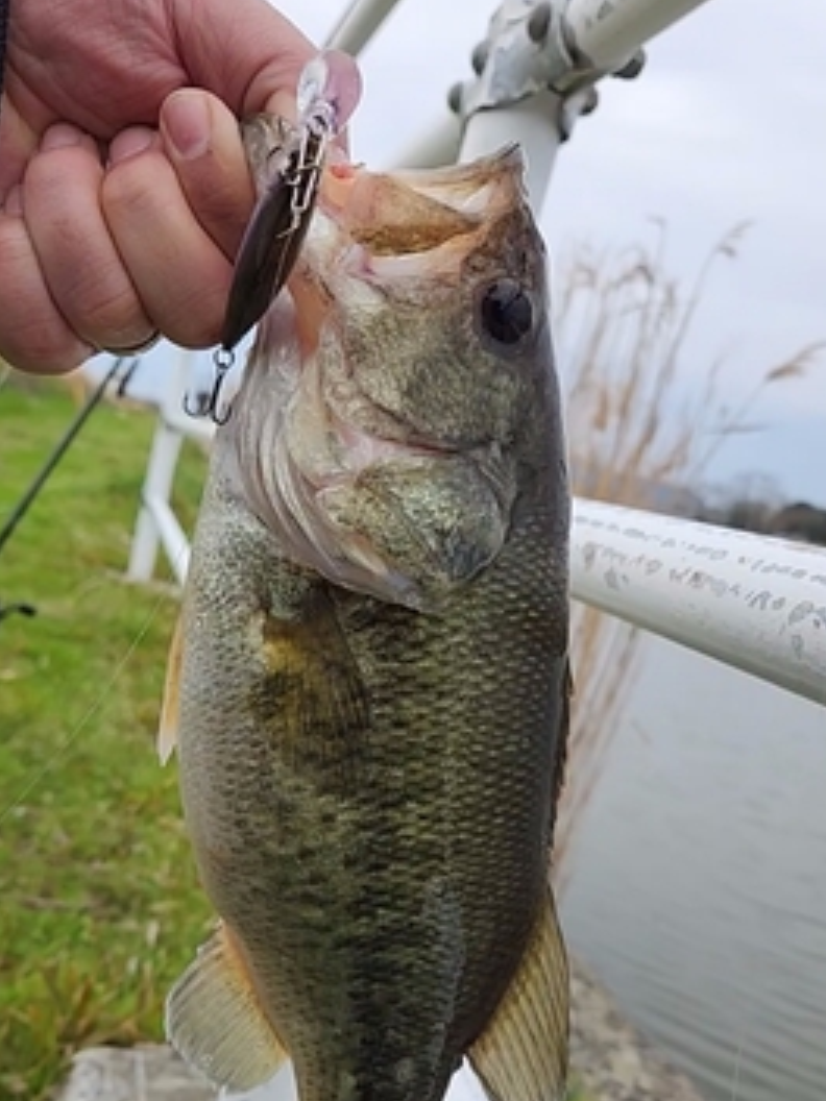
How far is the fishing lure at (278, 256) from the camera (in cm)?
27.0
